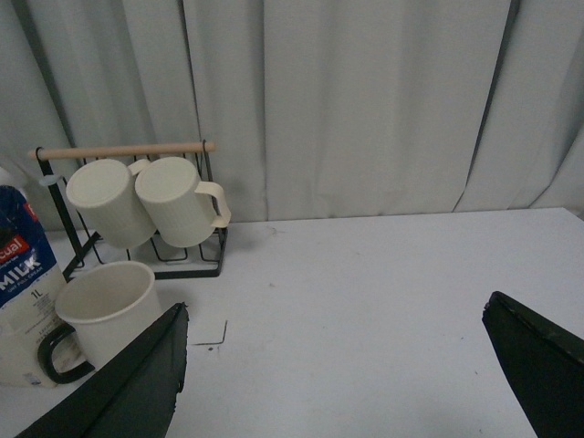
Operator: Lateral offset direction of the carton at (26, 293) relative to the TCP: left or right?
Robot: left
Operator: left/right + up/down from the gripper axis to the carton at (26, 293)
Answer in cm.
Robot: 25.4cm to the left; 15.2cm down
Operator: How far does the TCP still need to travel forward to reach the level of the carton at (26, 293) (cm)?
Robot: 17.7cm
